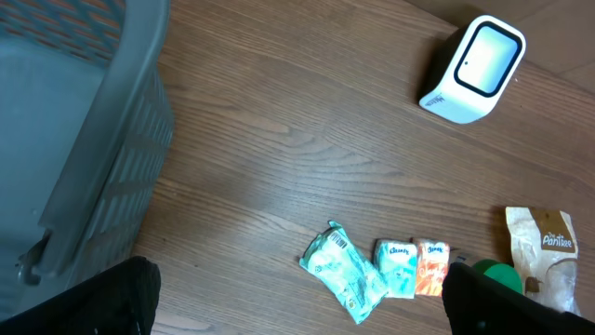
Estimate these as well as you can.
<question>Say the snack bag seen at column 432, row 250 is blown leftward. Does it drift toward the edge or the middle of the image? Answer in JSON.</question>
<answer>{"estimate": "the middle"}</answer>
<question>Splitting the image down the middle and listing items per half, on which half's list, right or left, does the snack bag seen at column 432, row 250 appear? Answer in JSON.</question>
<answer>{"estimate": "right"}</answer>
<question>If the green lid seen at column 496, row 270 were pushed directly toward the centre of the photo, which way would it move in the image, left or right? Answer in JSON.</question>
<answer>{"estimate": "left"}</answer>
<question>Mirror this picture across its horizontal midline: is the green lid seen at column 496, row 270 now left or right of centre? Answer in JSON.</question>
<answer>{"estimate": "right"}</answer>
